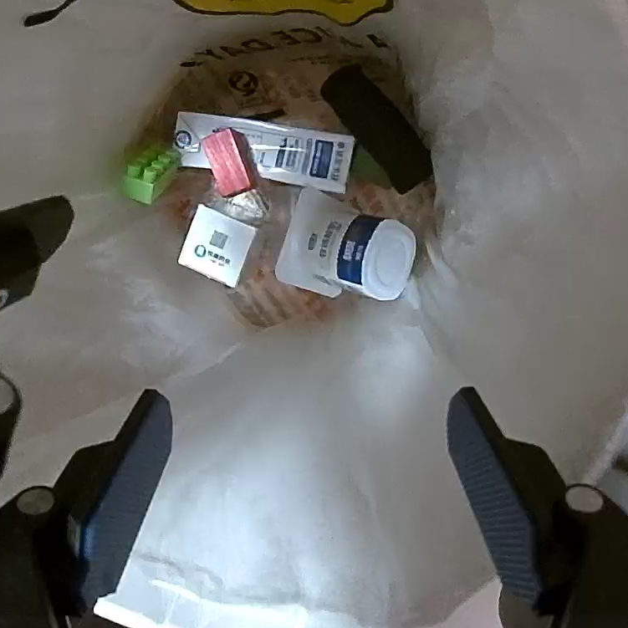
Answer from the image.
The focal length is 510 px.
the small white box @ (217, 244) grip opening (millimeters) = 43
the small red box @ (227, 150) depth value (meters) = 0.311
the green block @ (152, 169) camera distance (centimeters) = 30.8
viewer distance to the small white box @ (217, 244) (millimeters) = 328
